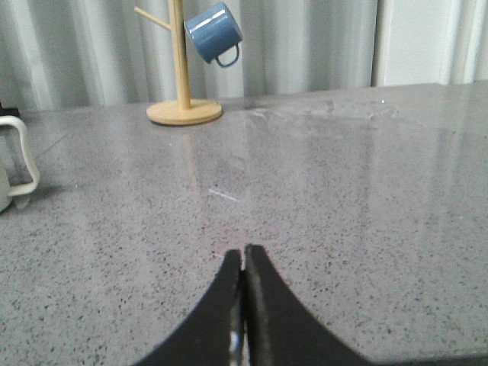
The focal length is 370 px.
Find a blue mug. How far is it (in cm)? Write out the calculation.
Location: (213, 33)
Endpoints: (196, 50), (238, 26)
Size in pixels = √((238 − 196)² + (50 − 26)²) = 48 px
True size ≈ 7.4 cm
Depth = focal length × true size / size in pixels = 370 × 7.4 / 48 = 57.0 cm
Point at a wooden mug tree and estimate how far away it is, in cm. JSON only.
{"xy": [184, 110], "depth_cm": 63.3}
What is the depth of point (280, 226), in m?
0.31
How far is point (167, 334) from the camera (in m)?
0.21
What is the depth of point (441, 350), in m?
0.20
